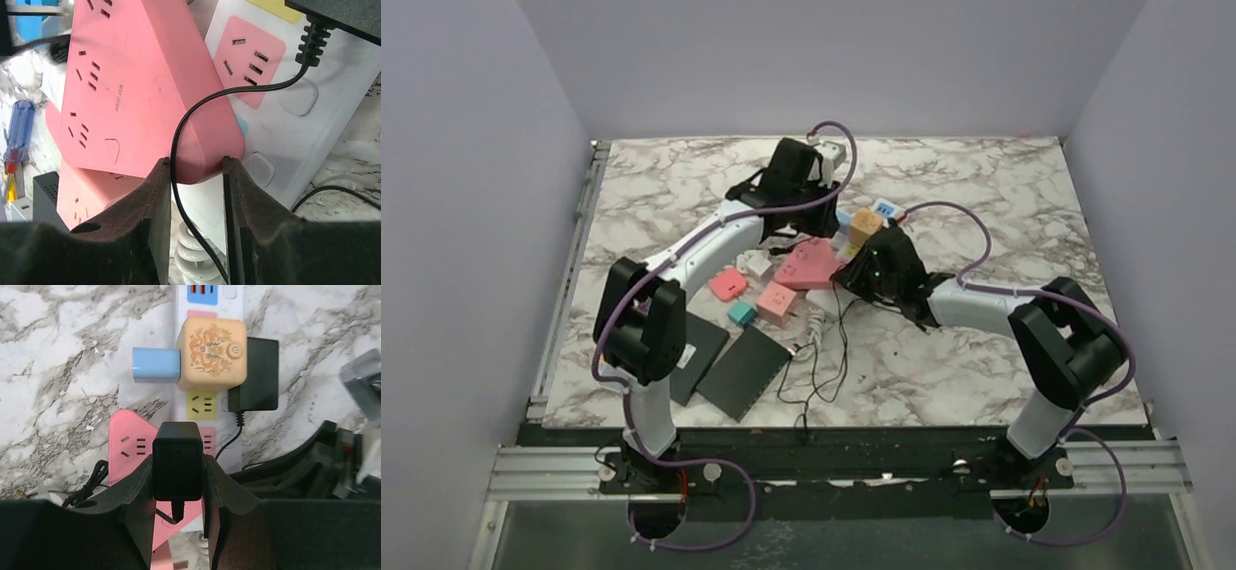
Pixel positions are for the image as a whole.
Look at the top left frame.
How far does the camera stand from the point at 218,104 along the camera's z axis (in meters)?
0.141

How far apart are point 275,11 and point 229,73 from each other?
34mm

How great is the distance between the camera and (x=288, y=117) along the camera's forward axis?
0.134 metres

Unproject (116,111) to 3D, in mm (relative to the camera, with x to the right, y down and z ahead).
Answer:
(-37, -16, 165)

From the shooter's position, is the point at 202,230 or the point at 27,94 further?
the point at 27,94

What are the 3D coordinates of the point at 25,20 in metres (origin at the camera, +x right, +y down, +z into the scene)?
(-0.161, -0.120, 0.318)

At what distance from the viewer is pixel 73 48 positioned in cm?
18.3

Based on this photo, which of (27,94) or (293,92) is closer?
(293,92)

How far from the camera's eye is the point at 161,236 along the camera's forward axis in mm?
97

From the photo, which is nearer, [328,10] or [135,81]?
[328,10]

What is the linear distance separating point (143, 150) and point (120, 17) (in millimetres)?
63

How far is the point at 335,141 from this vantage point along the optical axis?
0.427 ft

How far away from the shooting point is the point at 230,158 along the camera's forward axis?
13.9 cm

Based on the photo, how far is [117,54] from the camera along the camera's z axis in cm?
15.3

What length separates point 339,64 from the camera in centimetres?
11.3

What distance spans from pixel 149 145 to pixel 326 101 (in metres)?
0.081

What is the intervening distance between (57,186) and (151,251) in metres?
0.315
